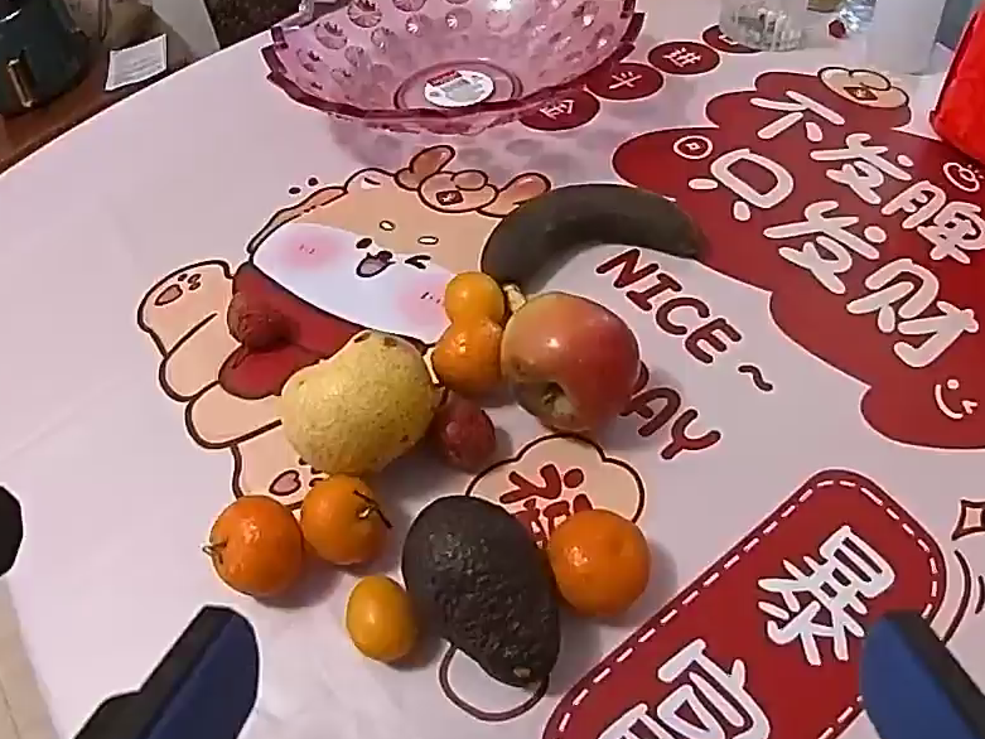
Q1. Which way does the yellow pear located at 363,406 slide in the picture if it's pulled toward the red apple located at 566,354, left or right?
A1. Right.

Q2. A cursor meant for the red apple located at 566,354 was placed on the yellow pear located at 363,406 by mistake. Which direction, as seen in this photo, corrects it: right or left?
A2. Right.

